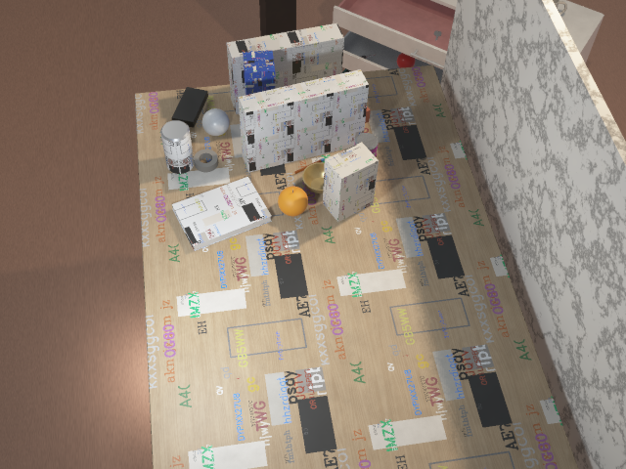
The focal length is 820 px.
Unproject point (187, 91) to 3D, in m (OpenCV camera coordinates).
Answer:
(-0.321, -0.366, 2.089)

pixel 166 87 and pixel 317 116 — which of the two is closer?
pixel 317 116

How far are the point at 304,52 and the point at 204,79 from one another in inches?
62.18

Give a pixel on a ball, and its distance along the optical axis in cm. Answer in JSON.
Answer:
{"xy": [215, 122], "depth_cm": 197.7}

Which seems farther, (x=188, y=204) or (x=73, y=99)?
(x=73, y=99)

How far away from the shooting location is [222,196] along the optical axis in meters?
1.89

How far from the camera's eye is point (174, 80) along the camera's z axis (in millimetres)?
3467

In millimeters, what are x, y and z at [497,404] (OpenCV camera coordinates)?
(365, 336, 1622)

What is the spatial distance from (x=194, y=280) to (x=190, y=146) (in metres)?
0.33

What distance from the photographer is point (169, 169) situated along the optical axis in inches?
76.70

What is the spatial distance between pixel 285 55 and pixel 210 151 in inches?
11.53

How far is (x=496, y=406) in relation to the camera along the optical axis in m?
1.62

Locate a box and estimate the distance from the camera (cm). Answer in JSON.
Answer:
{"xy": [302, 119], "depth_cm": 187.7}

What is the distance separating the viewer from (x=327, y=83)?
6.094 feet

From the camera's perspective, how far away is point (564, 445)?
5.165 ft

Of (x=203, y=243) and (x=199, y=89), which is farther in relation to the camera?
(x=199, y=89)

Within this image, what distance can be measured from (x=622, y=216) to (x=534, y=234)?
388 millimetres

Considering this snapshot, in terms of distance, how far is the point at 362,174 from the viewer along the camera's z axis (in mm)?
1788

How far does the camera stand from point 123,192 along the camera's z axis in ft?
10.18
